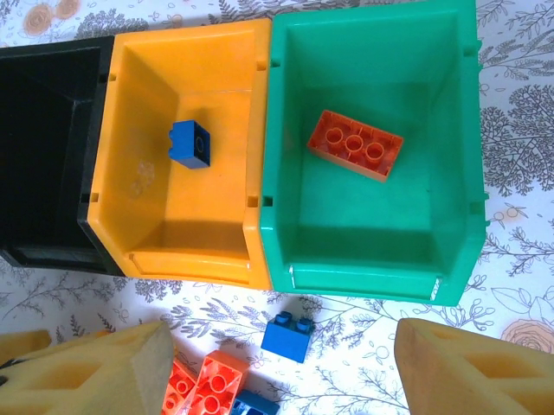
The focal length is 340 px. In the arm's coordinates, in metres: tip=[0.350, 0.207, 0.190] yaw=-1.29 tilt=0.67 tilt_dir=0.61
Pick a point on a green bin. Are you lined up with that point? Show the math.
Green bin: at (450, 130)
Spot straight below the gripper: (334, 298)
Gap right in the picture ≈ 0.078 m
Gap up in the picture ≈ 0.101 m
Picture right, in the arm's axes = (cos(yaw), sin(yaw)) = (cos(-1.29), sin(-1.29)) = (0.277, -0.961)
Picture up, in the arm's axes = (-sin(yaw), cos(yaw)) = (0.961, 0.277)
Move = gap right * picture right + gap up * picture up = 0.078 * (0.277, -0.961) + 0.101 * (0.961, 0.277) = (0.119, -0.047) m
New position = tip + move = (0.350, 0.207) + (0.119, -0.047) = (0.469, 0.160) m
Length of the move = sqrt(0.119^2 + (-0.047)^2) = 0.128 m
Lined up (within 0.02 m)? 0.128 >= 0.02, so no
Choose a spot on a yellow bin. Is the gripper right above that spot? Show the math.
Yellow bin: at (209, 79)
Spot straight below the gripper: (334, 298)
Gap right in the picture ≈ -0.095 m
Gap up in the picture ≈ 0.177 m
Picture right, in the arm's axes = (cos(yaw), sin(yaw)) = (cos(-1.29), sin(-1.29)) = (0.277, -0.961)
Picture up, in the arm's axes = (-sin(yaw), cos(yaw)) = (0.961, 0.277)
Move = gap right * picture right + gap up * picture up = -0.095 * (0.277, -0.961) + 0.177 * (0.961, 0.277) = (0.144, 0.140) m
New position = tip + move = (0.350, 0.207) + (0.144, 0.140) = (0.494, 0.347) m
Length of the move = sqrt(0.144^2 + 0.140^2) = 0.201 m
Lined up (within 0.02 m)? 0.201 >= 0.02, so no
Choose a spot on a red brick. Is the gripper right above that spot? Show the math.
Red brick: at (355, 145)
Spot straight below the gripper: (334, 298)
Gap right in the picture ≈ 0.020 m
Gap up in the picture ≈ 0.111 m
Picture right, in the arm's axes = (cos(yaw), sin(yaw)) = (cos(-1.29), sin(-1.29)) = (0.277, -0.961)
Picture up, in the arm's axes = (-sin(yaw), cos(yaw)) = (0.961, 0.277)
Move = gap right * picture right + gap up * picture up = 0.020 * (0.277, -0.961) + 0.111 * (0.961, 0.277) = (0.112, 0.012) m
New position = tip + move = (0.350, 0.207) + (0.112, 0.012) = (0.462, 0.219) m
Length of the move = sqrt(0.112^2 + 0.012^2) = 0.113 m
Lined up (within 0.02 m)? 0.113 >= 0.02, so no
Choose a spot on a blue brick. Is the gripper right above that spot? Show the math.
Blue brick: at (191, 143)
Spot straight below the gripper: (334, 298)
Gap right in the picture ≈ -0.106 m
Gap up in the picture ≈ 0.120 m
Picture right, in the arm's axes = (cos(yaw), sin(yaw)) = (cos(-1.29), sin(-1.29)) = (0.277, -0.961)
Picture up, in the arm's axes = (-sin(yaw), cos(yaw)) = (0.961, 0.277)
Move = gap right * picture right + gap up * picture up = -0.106 * (0.277, -0.961) + 0.120 * (0.961, 0.277) = (0.086, 0.135) m
New position = tip + move = (0.350, 0.207) + (0.086, 0.135) = (0.436, 0.342) m
Length of the move = sqrt(0.086^2 + 0.135^2) = 0.160 m
Lined up (within 0.02 m)? 0.160 >= 0.02, so no
